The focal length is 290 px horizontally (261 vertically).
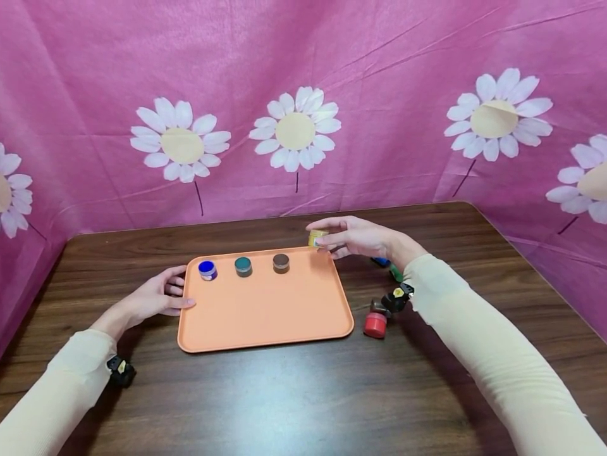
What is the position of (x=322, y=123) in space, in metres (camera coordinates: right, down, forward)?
(0.036, -0.229, 0.587)

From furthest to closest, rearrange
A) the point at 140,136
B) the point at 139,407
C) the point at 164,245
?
the point at 164,245 > the point at 140,136 > the point at 139,407

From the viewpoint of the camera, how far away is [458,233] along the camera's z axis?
0.702 m

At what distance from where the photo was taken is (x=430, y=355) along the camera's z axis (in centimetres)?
49.2

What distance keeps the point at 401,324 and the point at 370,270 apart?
13.1 centimetres

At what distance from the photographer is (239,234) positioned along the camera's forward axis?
0.678m

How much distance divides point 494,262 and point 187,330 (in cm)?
61.6

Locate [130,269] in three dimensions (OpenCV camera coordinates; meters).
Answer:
(-0.369, 0.098, 0.584)

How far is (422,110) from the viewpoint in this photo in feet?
1.960

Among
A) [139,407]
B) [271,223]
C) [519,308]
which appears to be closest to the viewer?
[139,407]

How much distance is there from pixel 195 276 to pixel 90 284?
0.715 ft

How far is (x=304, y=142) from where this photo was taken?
2.000 ft

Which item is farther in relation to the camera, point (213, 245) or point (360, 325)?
point (213, 245)

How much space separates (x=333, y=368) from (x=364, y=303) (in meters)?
0.139

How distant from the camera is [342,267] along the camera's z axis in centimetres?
62.3

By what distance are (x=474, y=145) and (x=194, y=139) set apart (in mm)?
579

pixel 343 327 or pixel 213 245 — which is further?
pixel 213 245

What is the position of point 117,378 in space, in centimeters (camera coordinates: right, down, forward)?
(-27.6, 24.8, 40.3)

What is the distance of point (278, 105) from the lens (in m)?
0.542

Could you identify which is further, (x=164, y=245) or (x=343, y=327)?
(x=164, y=245)

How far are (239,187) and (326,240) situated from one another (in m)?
0.262

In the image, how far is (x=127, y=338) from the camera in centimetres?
47.8

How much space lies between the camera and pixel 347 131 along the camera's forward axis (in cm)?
60.1
